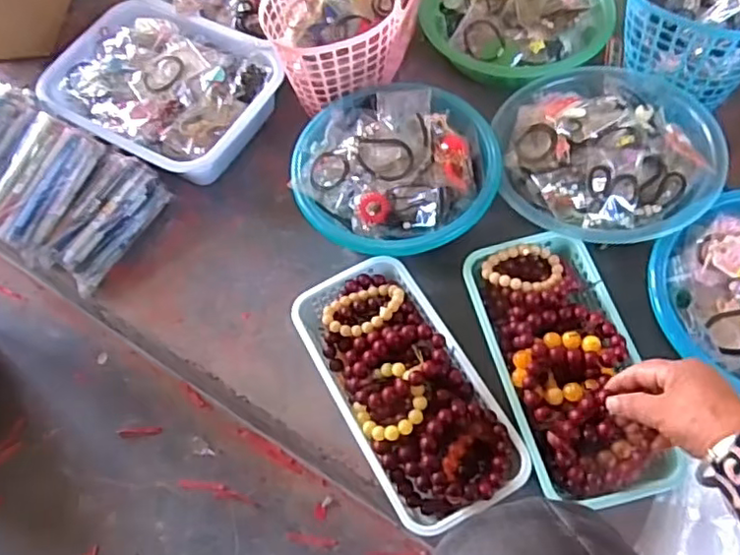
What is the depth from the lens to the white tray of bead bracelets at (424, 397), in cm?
60.5
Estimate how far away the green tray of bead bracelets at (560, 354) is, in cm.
60.0
